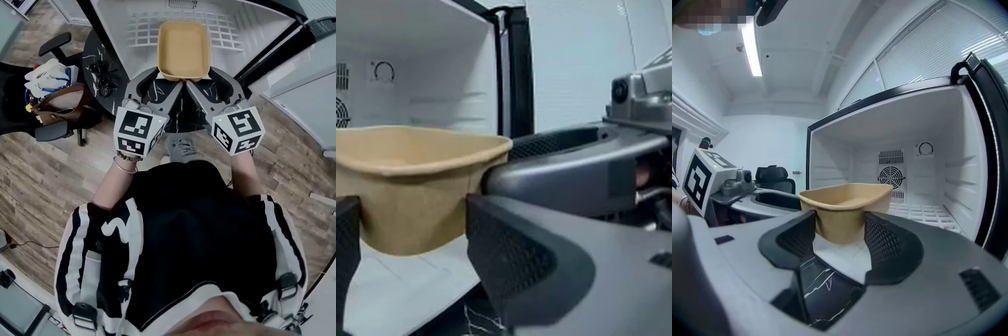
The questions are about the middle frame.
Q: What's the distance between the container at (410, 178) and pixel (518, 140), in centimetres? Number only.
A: 11.9
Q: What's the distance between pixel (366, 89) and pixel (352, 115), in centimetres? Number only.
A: 5.8
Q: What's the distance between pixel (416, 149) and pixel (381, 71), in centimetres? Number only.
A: 29.0
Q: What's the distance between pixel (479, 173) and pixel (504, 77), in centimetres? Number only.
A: 26.7
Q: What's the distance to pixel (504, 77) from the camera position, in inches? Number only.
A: 13.2
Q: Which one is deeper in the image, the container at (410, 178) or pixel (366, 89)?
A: pixel (366, 89)
